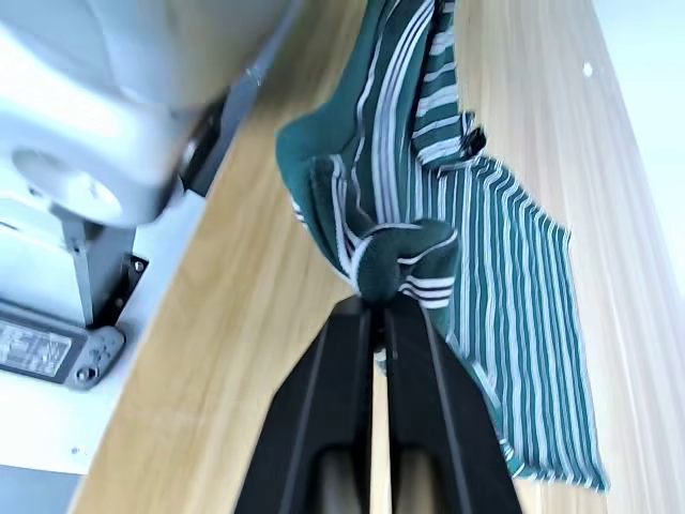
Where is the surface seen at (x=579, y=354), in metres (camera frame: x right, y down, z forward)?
(0.231, 0.081, 0.330)

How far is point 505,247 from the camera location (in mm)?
318

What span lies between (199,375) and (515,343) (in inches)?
9.89

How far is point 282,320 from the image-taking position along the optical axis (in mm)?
193

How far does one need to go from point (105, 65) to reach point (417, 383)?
0.159 metres

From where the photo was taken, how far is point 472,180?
1.015 feet

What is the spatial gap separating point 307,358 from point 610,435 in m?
0.420

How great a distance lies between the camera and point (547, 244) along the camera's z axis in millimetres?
356

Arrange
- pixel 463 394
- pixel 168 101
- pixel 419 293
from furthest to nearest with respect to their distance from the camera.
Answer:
pixel 168 101 → pixel 419 293 → pixel 463 394

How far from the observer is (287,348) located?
0.623ft

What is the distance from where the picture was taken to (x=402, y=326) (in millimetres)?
74

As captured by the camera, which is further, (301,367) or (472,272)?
(472,272)

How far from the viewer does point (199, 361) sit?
0.165 m

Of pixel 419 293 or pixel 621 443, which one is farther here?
pixel 621 443

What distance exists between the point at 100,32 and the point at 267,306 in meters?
0.135

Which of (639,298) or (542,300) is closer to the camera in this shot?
(542,300)

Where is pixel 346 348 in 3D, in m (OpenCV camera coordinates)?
(-0.001, 0.016, 0.069)

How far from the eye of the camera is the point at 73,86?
0.126 meters

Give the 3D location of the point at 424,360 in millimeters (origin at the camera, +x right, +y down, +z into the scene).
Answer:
(15, 17, 65)

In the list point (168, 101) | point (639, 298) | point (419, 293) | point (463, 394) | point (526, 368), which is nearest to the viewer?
point (463, 394)

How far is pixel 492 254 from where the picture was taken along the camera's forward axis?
0.307 meters

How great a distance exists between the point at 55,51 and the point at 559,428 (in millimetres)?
399

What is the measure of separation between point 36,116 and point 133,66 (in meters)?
0.045
